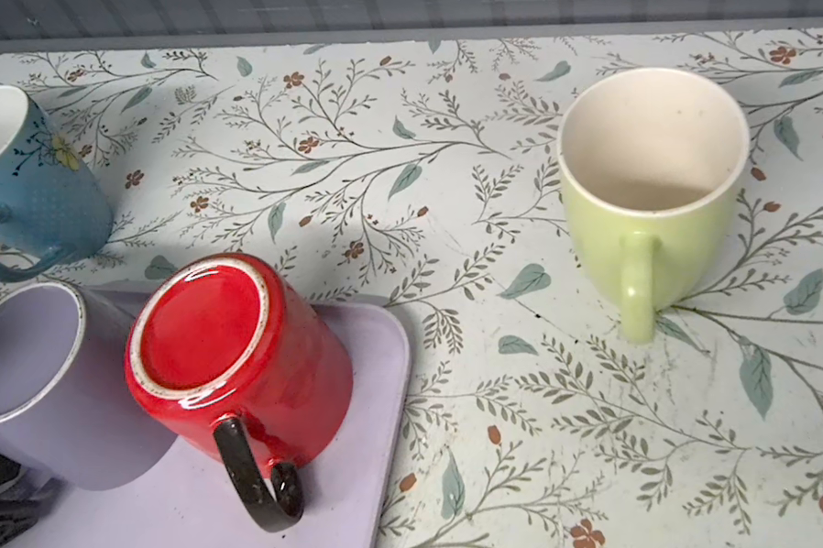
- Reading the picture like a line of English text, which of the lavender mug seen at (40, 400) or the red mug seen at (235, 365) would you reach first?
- The lavender mug
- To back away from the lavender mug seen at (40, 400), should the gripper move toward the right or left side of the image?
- Right
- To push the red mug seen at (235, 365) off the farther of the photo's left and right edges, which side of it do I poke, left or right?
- Left
